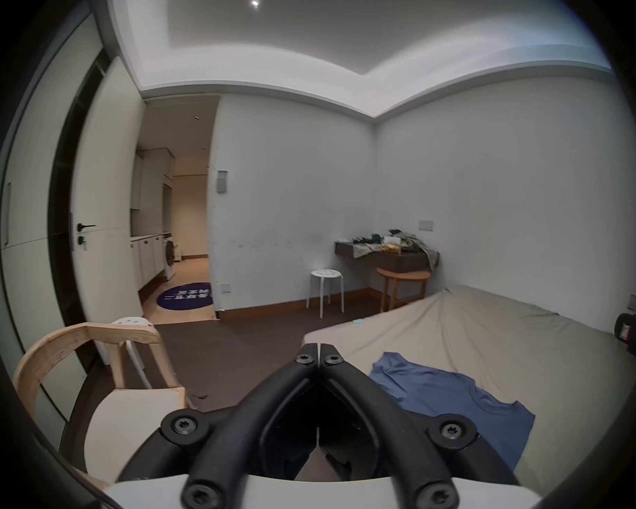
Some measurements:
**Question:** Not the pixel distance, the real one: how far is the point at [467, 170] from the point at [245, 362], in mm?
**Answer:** 2352 mm

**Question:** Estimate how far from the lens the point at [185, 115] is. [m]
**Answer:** 1.700 m

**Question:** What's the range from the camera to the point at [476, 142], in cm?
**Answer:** 114.6 cm

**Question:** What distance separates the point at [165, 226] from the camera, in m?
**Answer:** 2.817 m

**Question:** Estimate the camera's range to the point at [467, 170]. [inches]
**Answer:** 50.8 in

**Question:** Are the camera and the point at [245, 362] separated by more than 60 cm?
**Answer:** yes

